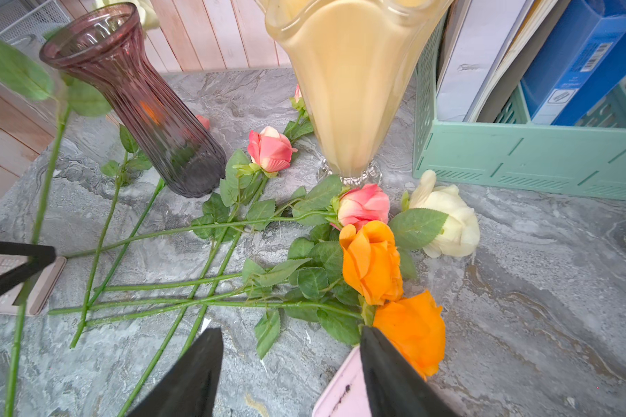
Only counting the approach direction, the pale yellow vase at (353, 44) is forward of the fingertip plane by 0.109 m.
Only counting the approach direction, the orange rose at (372, 275) is forward of the fingertip plane by 0.103 m.
Only counting the approach direction, the pink case at (342, 402) is forward of the fingertip plane by 0.047 m.
With respect to the fingers, the pale yellow vase at (353, 44) is located on the right.
Compared with the jaws, the orange rose at (372, 275) is off to the right.
In the left-right direction, the pink case at (342, 402) is displaced from the claw by 0.042 m right.
